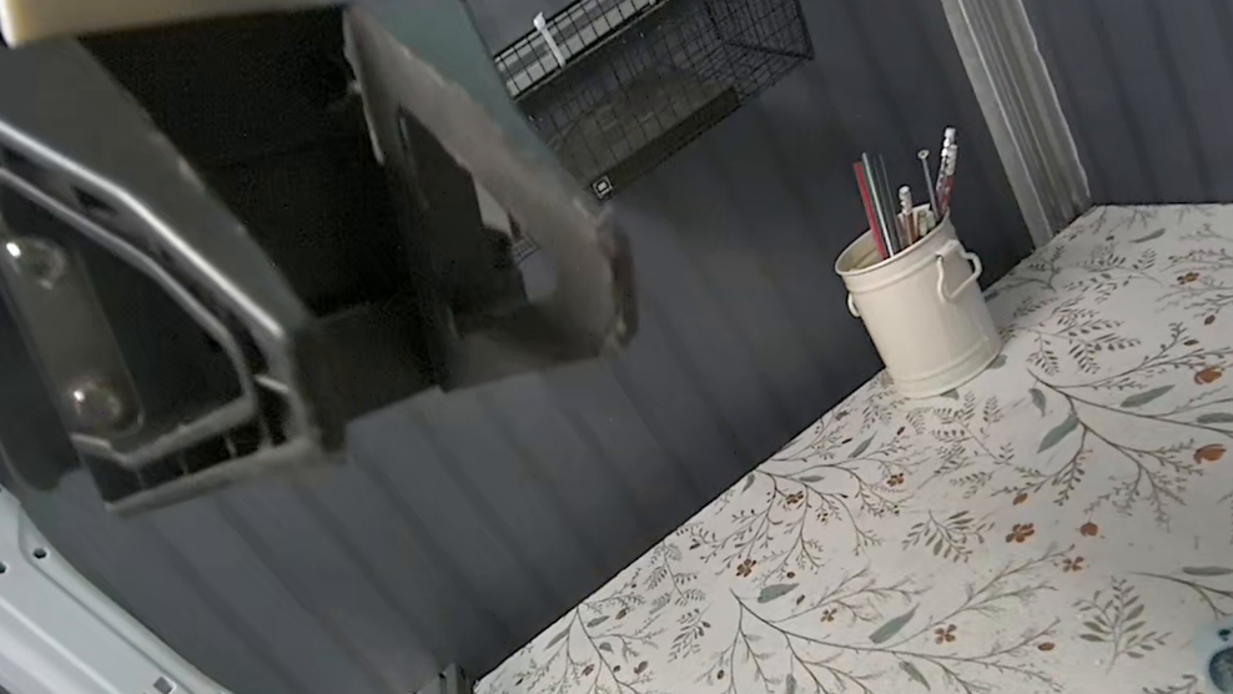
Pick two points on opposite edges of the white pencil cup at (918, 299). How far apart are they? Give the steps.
Actual size ≈ 11.2 cm
Opposite edges: (903, 251), (948, 389)
Apparent size = √((948 - 903)² + (389 - 251)²) = 145 px
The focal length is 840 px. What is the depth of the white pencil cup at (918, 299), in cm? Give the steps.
Distance from the camera = focal length · actual size / apparent size = 840 · 11.2 / 145 = 64.9 cm
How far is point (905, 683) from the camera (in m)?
0.456
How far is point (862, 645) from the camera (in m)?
0.499
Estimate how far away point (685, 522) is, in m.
0.752
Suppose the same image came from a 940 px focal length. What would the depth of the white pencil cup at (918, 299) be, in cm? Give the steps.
Distance from the camera = focal length · actual size / apparent size = 940 · 11.2 / 145 = 72.6 cm
